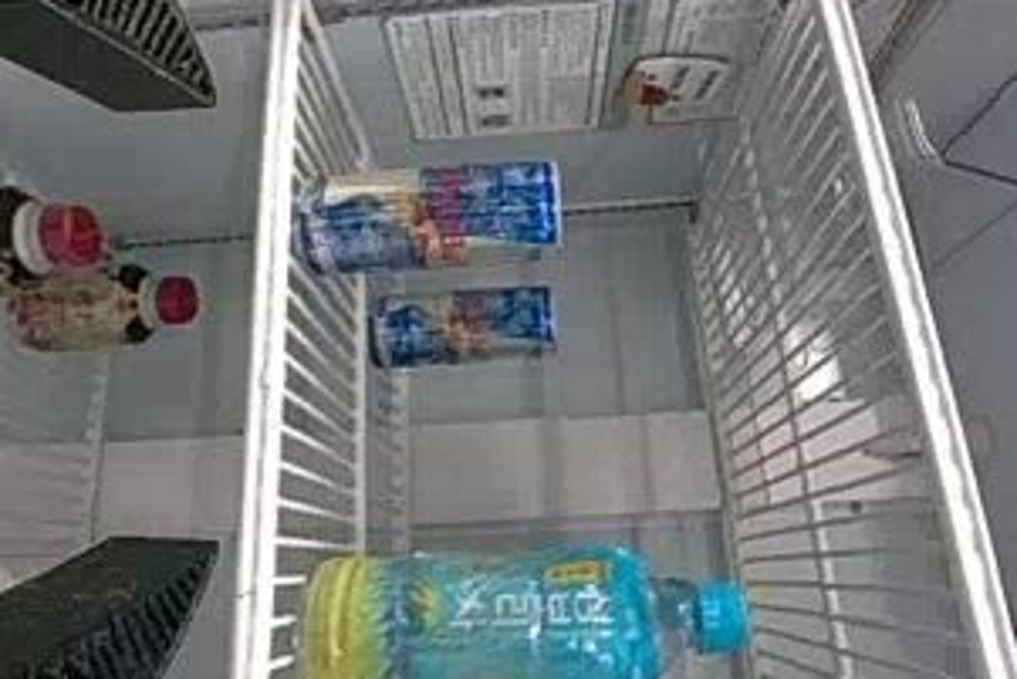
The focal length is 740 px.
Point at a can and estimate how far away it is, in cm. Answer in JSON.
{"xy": [491, 322], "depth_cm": 51.0}
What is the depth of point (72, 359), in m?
0.678
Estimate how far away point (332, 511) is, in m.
0.426
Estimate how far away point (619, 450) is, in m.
0.632
